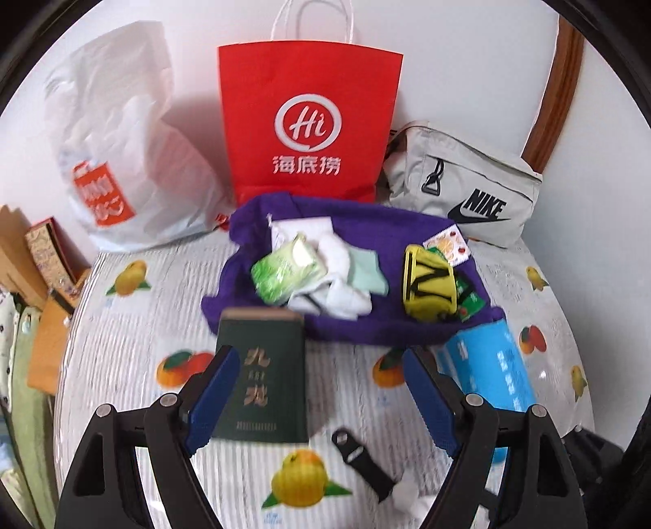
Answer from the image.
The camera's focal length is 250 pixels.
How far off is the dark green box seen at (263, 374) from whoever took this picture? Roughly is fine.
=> Approximately 19 cm.
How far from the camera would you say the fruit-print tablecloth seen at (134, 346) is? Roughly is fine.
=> Approximately 24 cm.
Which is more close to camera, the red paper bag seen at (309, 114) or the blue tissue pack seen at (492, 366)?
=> The blue tissue pack.
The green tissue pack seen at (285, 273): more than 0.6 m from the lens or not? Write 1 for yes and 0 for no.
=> 0
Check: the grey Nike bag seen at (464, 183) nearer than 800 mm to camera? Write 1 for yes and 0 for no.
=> 1
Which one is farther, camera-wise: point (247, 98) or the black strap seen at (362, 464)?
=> Point (247, 98).
